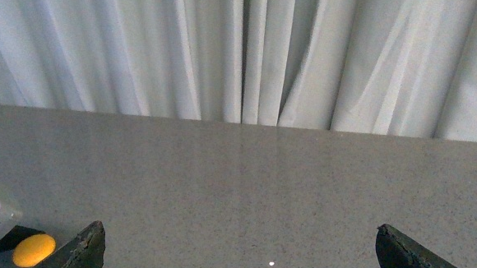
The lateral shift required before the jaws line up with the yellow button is 177 mm to the left.
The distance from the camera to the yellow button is 310 mm.
